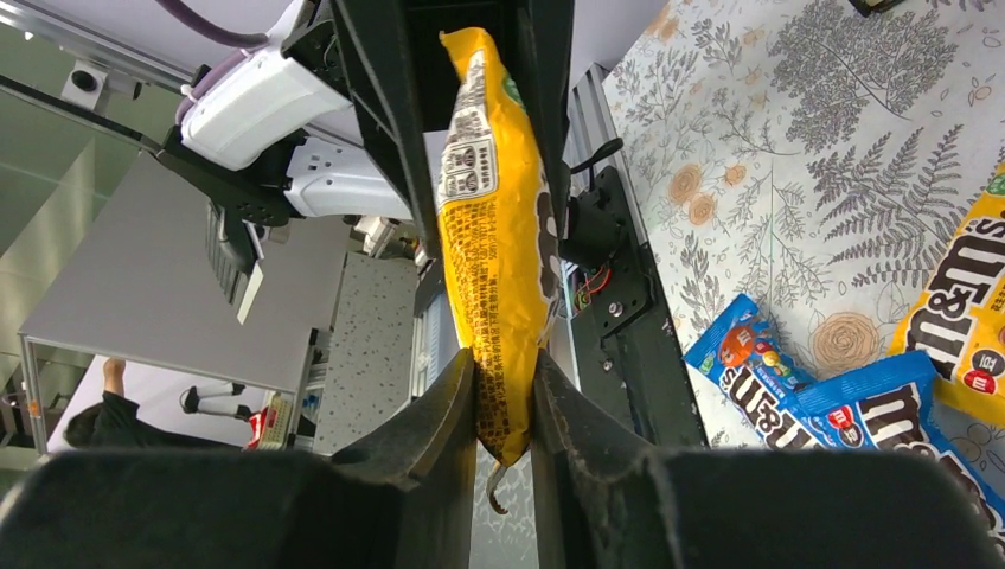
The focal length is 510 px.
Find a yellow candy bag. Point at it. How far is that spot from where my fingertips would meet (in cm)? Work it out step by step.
Where the fingertips would meet: at (504, 353), depth ≈ 14.9 cm
Yellow candy bag: at (493, 198), depth ≈ 13.1 cm
Ahead = object depth − fingertip depth = 13.1 − 14.9 = -1.8 cm
Right of the fingertips ≈ -0.3 cm
Down from the fingertips ≈ -4.2 cm
Straight-line distance = √(ahead² + right² + down²) = √((-1.8)² + (-0.3)² + (-4.2)²) = 4.6 cm
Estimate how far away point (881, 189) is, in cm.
32.0
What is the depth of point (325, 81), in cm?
32.3
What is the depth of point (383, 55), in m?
0.16
